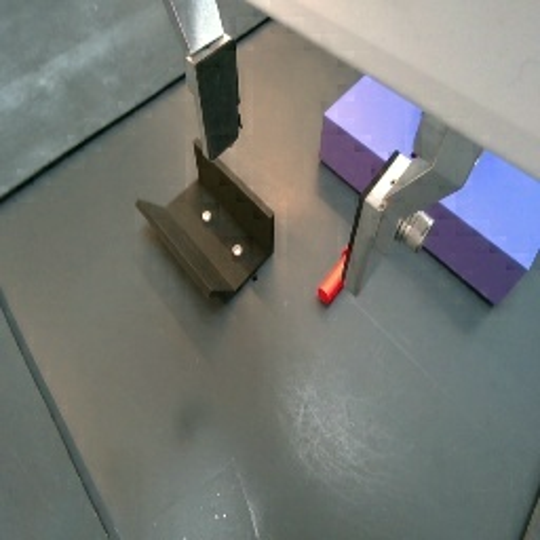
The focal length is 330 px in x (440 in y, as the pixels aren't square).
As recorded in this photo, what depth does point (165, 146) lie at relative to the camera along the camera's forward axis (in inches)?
16.99

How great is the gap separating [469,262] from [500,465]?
0.14 metres

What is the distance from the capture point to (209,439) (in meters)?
0.28

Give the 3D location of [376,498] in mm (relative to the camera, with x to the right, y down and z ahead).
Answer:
(89, 136, 258)

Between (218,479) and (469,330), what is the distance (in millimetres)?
257

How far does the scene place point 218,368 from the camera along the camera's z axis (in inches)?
12.00

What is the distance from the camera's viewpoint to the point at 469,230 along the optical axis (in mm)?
307

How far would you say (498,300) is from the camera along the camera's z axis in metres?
0.32

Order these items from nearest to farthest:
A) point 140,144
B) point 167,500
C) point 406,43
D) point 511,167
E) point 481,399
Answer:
1. point 406,43
2. point 167,500
3. point 481,399
4. point 511,167
5. point 140,144

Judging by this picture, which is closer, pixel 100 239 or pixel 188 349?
pixel 188 349

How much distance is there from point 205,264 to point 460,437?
258 mm

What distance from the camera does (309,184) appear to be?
0.40m

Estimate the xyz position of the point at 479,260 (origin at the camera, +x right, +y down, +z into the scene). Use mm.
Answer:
(207, -7, 314)

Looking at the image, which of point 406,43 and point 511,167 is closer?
point 406,43

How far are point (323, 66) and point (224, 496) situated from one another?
0.46m

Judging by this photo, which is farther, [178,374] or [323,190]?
[323,190]

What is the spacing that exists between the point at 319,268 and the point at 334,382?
93mm

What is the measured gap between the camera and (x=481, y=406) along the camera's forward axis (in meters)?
0.29

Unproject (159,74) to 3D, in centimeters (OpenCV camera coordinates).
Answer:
(-15.1, -21.1, 47.1)

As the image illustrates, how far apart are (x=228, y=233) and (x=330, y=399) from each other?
0.17 meters

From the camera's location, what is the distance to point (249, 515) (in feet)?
0.83

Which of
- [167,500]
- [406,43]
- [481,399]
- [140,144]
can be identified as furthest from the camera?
[140,144]

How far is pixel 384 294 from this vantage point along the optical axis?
336mm
